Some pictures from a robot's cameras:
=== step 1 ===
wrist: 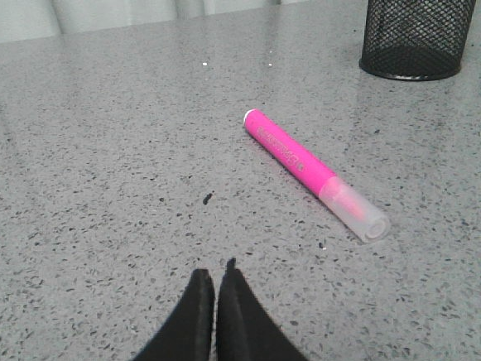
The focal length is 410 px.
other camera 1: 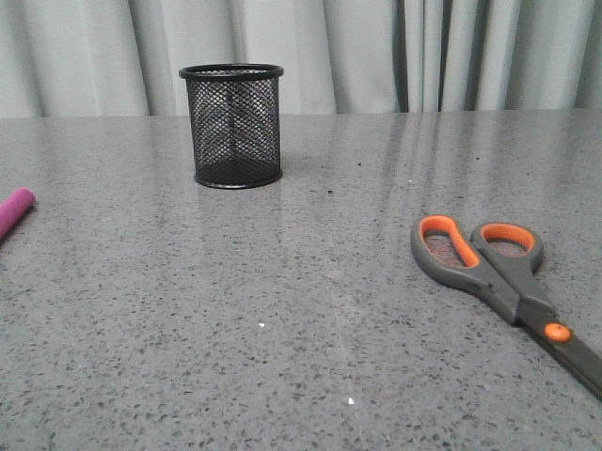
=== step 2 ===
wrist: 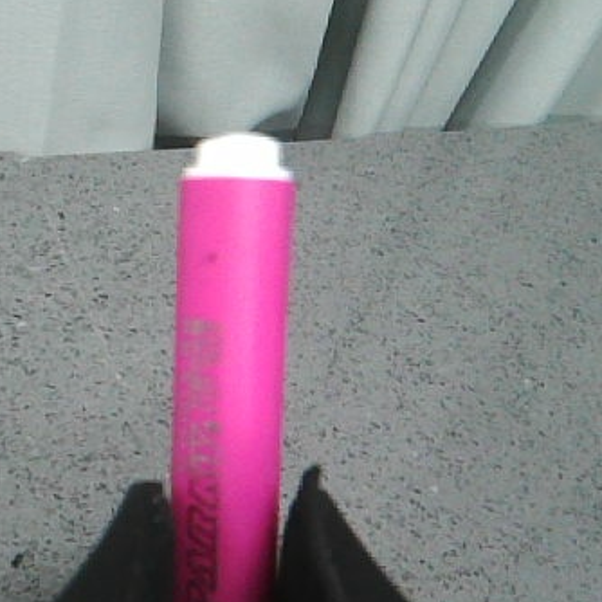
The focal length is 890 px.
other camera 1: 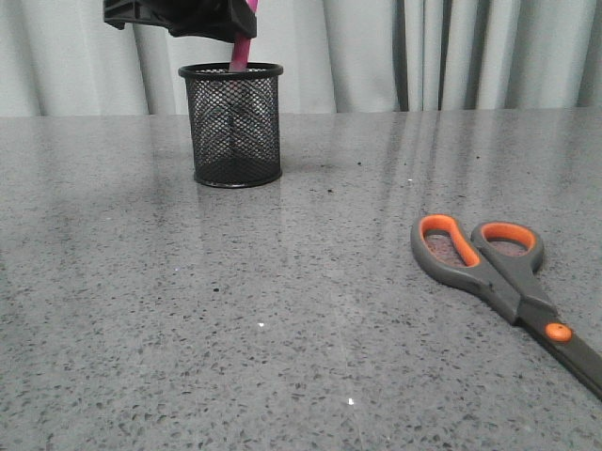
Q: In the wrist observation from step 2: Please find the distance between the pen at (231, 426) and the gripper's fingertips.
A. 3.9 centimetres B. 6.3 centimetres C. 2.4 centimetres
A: C
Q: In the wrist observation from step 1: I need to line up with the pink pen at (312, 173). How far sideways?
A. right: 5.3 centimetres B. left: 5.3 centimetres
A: A
